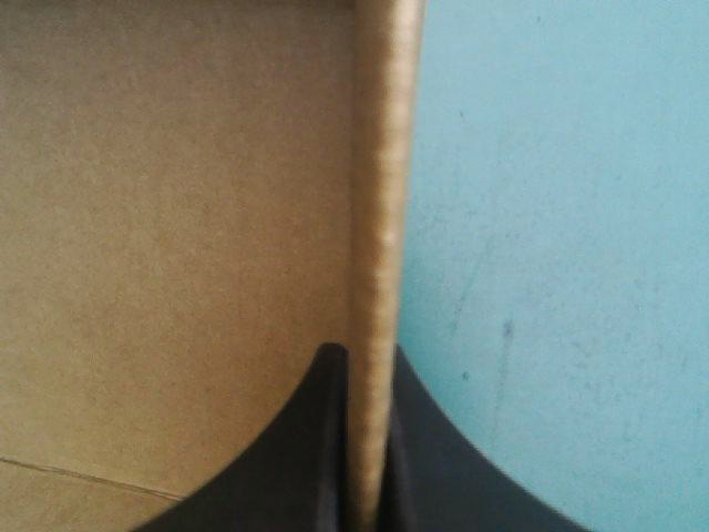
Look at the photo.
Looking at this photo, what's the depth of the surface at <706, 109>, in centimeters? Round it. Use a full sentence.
In camera coordinates, the surface at <706, 109> has a depth of 35 centimeters.

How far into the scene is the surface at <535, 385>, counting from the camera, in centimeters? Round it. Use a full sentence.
The distance between the lens and the surface at <535, 385> is 32 centimeters.

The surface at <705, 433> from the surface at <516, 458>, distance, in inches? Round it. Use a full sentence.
Taking depth into account, the surface at <705, 433> and the surface at <516, 458> are 4 inches apart.

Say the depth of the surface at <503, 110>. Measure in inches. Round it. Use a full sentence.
The range from the camera to the surface at <503, 110> is 14 inches.

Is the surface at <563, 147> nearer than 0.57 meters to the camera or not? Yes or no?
Yes

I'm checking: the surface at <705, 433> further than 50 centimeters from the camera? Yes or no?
No

